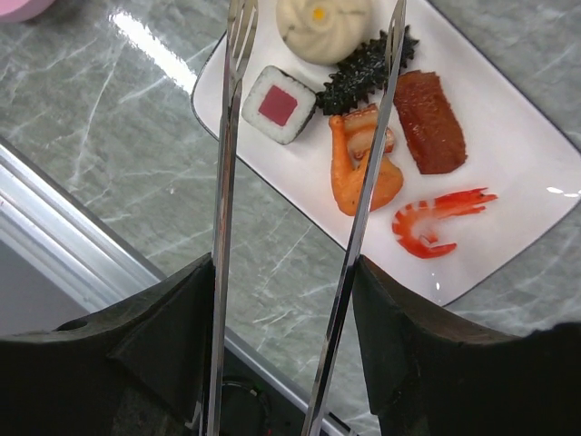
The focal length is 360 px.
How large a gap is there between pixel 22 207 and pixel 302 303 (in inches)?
11.28

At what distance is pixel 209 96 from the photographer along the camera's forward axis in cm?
25.5

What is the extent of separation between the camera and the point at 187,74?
0.916ft

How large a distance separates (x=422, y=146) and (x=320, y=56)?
0.091m

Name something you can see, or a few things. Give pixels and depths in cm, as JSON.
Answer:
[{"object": "pale bun", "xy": [322, 23], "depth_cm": 21.1}, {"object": "brown-red slab", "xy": [431, 123], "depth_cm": 23.6}, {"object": "sushi roll", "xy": [279, 104], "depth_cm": 24.0}, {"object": "red-orange shrimp", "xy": [408, 222], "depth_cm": 26.7}, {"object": "white plate", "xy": [508, 182], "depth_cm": 24.7}]

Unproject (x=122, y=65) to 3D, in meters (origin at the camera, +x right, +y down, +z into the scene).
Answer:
(-0.141, -0.121, 0.286)

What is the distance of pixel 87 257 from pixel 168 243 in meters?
0.090

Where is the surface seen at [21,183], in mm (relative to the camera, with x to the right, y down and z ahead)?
(-262, -30, 335)

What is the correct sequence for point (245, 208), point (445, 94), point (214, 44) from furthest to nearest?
point (245, 208), point (214, 44), point (445, 94)

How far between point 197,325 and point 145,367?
0.037 meters

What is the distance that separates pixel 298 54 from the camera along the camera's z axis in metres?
0.234

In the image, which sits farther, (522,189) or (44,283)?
(44,283)

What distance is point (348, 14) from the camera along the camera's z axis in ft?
0.693

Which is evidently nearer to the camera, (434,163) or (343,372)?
(434,163)

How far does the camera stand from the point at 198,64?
275 millimetres

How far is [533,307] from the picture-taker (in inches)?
11.50

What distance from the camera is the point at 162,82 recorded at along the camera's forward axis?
0.284 metres

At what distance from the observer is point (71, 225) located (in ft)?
1.118
